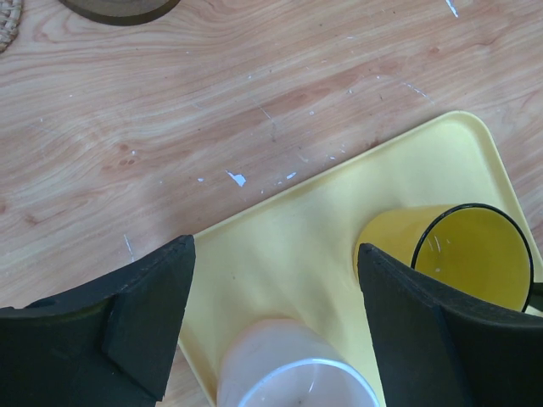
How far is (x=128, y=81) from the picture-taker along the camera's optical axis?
0.24 meters

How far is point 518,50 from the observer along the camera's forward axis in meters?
0.32

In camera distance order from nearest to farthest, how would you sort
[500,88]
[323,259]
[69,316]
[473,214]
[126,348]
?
[69,316], [126,348], [473,214], [323,259], [500,88]

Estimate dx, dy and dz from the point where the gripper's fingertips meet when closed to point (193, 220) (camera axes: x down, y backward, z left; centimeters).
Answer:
(-0.8, -9.7, 6.1)

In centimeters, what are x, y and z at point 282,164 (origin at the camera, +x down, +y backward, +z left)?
(-3.3, -26.2, -0.5)

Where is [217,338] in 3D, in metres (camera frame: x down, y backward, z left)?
(0.098, -0.245, 0.044)

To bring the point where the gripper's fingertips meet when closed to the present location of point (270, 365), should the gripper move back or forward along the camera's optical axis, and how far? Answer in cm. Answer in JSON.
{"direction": "forward", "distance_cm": 2.4}

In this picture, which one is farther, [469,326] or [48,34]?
[48,34]

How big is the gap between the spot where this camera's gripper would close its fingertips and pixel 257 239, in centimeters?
10.5

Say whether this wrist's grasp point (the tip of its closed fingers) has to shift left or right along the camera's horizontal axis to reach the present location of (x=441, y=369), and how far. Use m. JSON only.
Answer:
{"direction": "right", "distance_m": 0.037}

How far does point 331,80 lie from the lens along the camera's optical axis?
273 millimetres

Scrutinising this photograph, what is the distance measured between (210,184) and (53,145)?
0.11 m

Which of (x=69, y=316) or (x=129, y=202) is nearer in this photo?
(x=69, y=316)

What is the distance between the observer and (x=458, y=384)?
0.217ft

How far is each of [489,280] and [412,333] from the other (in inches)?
7.02

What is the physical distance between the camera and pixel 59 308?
6.8cm

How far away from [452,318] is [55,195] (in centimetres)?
24.8

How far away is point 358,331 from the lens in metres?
0.27

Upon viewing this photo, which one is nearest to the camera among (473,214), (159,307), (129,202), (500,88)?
(159,307)

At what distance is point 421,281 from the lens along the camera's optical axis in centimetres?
9.7

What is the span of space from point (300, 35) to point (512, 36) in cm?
21.3

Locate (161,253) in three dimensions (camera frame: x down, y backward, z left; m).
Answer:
(0.017, -0.118, 0.041)

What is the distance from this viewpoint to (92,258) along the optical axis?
23.1 cm

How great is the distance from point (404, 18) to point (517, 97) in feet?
0.45

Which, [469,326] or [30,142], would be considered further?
[30,142]

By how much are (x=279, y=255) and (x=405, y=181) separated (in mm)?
126

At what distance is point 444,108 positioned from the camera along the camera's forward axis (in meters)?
0.30
